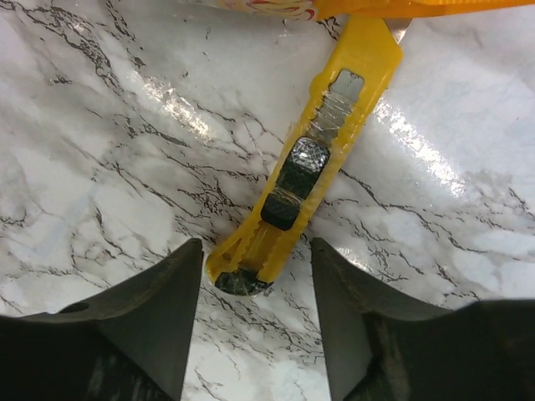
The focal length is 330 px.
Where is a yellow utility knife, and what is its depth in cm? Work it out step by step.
Location: (247, 262)
Endpoints: (227, 292), (386, 24)
Apparent size = sqrt((386 - 227)**2 + (292 - 24)**2) = 312 px
Real size ~ 12.4 cm
Distance from the camera = focal length * real size / apparent size = 330 * 12.4 / 312 = 13.1 cm
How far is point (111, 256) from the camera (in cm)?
17.1
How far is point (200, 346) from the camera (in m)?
0.189
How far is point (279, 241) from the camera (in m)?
0.140
